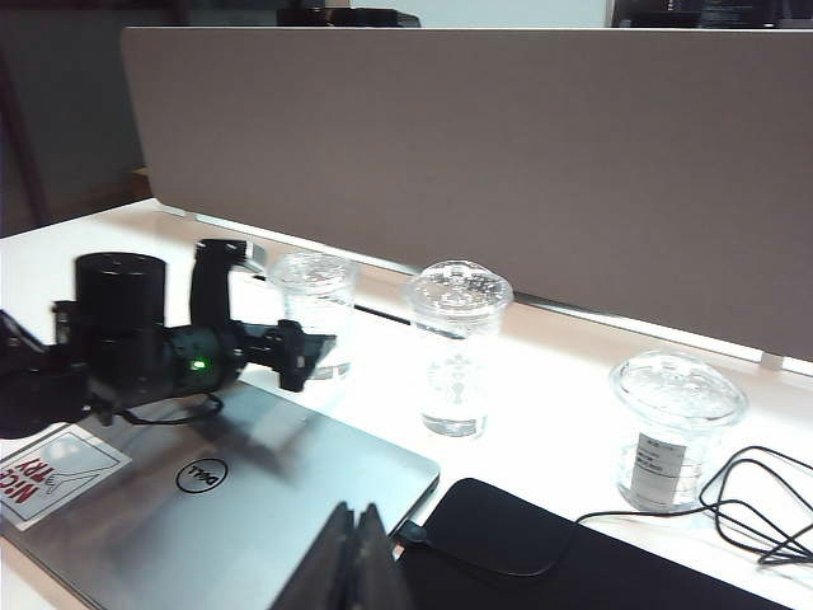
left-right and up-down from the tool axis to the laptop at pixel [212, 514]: 5.9 inches to the left / 11.3 inches down
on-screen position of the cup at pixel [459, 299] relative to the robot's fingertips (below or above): Above
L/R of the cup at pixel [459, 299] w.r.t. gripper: Right
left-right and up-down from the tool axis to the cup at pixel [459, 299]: 1.6 inches to the right / 6.7 inches down
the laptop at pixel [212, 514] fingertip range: 15.5 inches
